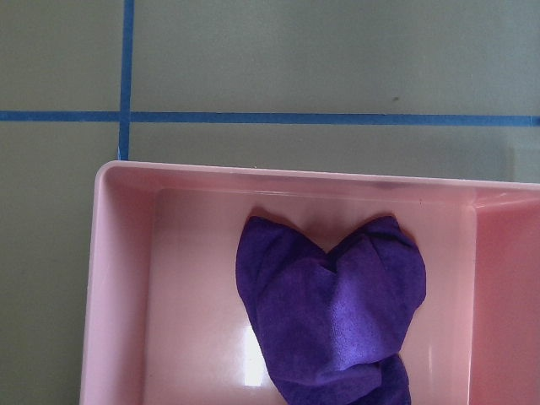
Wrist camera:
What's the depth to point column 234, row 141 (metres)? 0.378 meters
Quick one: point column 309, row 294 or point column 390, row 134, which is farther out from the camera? point column 390, row 134
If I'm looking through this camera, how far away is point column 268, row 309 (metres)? 0.330 meters
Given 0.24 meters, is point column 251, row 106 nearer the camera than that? nope
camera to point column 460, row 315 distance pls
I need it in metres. 0.364 meters
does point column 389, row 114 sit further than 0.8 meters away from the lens nope
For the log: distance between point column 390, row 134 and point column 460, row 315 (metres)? 0.182 meters
